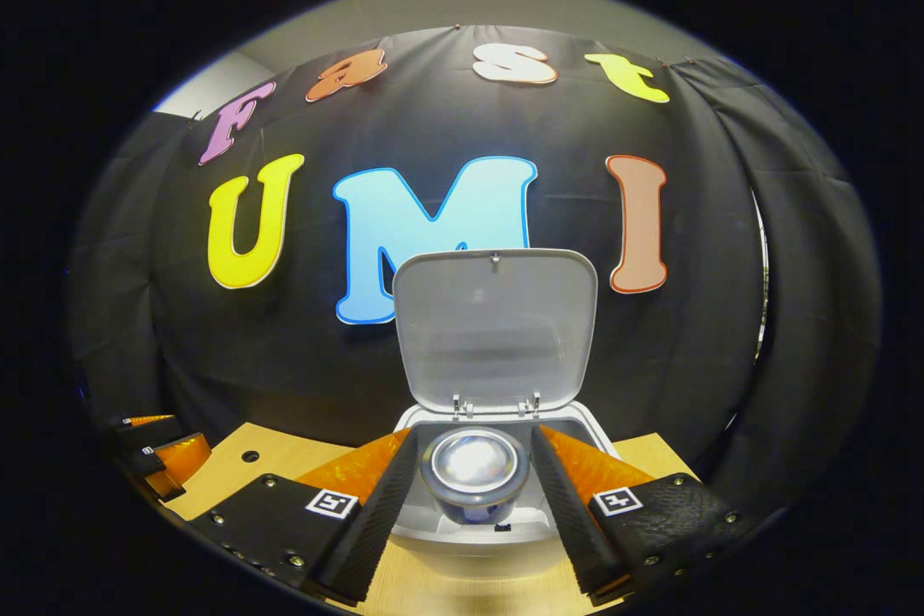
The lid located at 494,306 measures 18.9 centimetres across.
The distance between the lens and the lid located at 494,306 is 24.4 centimetres.
